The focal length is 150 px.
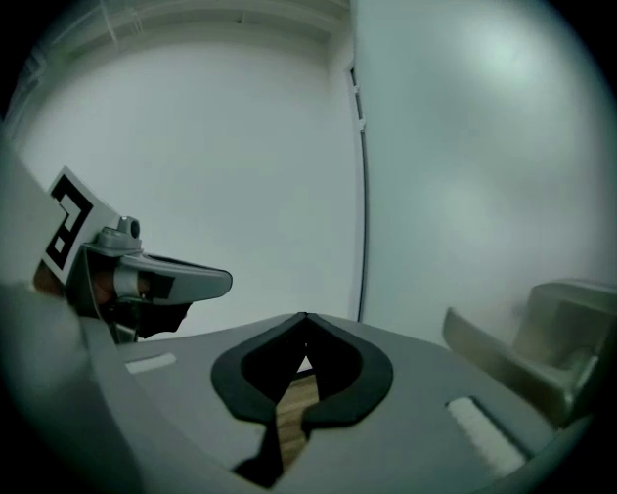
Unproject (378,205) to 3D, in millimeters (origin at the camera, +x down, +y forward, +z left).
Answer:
(-192, 637, -329)

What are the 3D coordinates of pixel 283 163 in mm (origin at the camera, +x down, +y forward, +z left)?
(-400, 647, 123)

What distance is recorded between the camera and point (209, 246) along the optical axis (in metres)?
0.573

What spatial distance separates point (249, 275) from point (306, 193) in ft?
1.545

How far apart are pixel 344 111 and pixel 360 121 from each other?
16.0 centimetres

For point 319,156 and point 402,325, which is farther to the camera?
point 319,156

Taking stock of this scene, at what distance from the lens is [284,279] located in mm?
692

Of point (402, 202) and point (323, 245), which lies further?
point (323, 245)

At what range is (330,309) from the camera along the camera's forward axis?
30.96 inches

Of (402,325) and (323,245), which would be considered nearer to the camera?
(402,325)

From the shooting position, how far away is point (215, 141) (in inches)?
20.93

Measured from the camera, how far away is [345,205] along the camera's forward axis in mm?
762

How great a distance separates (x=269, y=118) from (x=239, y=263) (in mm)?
745

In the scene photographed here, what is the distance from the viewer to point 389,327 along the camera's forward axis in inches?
21.90

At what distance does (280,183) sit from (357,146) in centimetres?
49.4

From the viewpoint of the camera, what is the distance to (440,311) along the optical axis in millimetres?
382

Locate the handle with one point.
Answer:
(523, 347)

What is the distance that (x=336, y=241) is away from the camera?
2.516ft
